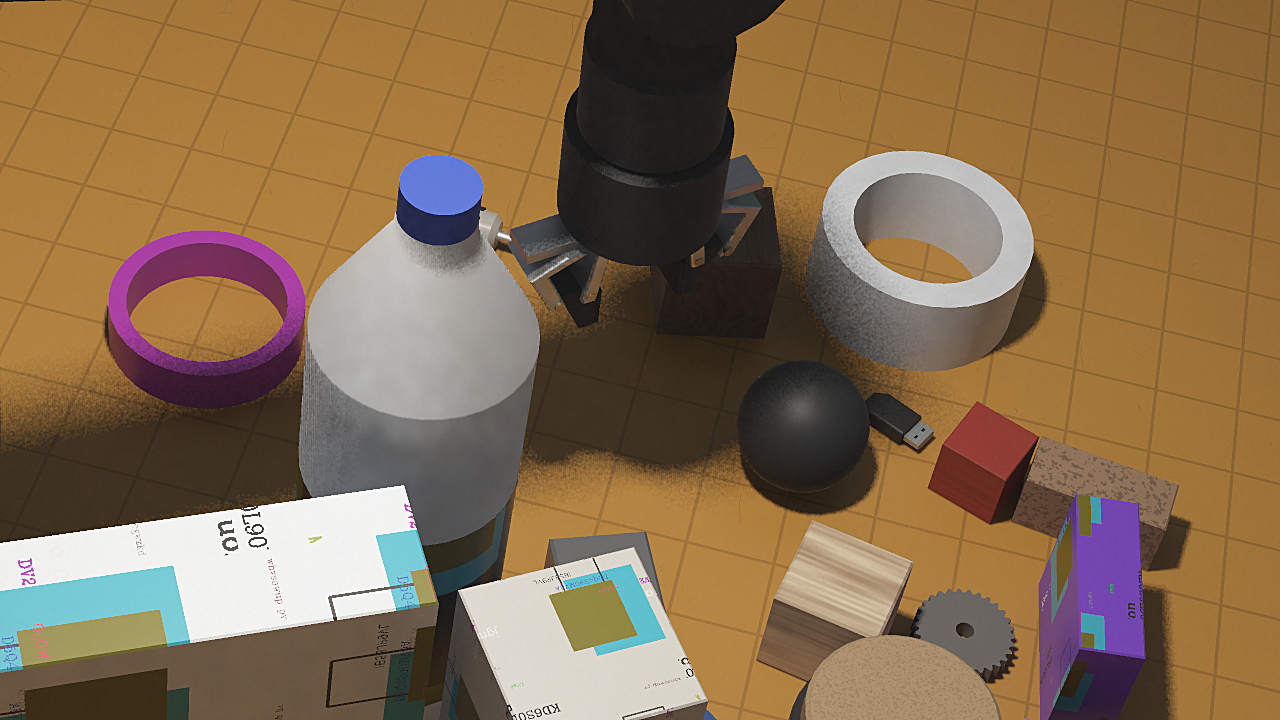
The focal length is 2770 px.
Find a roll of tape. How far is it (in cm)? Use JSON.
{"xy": [197, 375], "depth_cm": 128.9}
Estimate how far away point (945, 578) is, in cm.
130.1
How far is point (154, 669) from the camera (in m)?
0.972
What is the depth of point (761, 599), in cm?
127.8
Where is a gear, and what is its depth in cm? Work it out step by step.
Location: (970, 623)
Edges: (923, 601), (1011, 654)
Size in the image = √((1011 − 923)² + (654 − 601)²) = 103 px
True size ≈ 4.7 cm
Distance = focal length × true size ÷ size in the image = 2770 × 4.7 ÷ 103 = 126.4 cm
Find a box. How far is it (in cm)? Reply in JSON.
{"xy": [1091, 612], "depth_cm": 120.9}
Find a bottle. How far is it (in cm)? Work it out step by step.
Location: (424, 383)
Edges: (301, 415), (521, 451)
Size in the image = √((521 − 301)² + (451 − 415)²) = 223 px
True size ≈ 8.5 cm
Distance = focal length × true size ÷ size in the image = 2770 × 8.5 ÷ 223 = 105.6 cm
